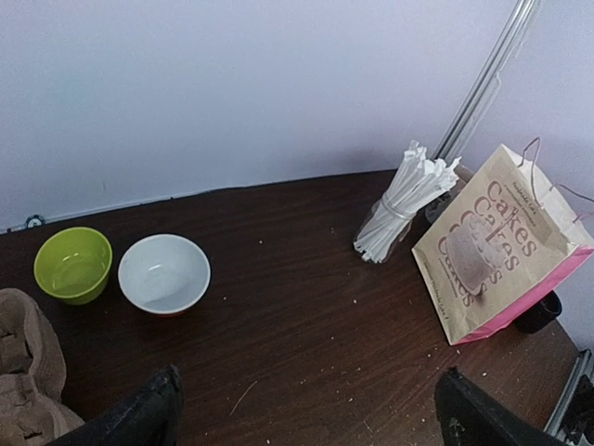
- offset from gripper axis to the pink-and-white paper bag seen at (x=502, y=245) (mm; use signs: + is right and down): +281, +97
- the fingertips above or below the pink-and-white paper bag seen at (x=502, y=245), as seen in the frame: below
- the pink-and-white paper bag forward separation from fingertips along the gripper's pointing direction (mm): 291
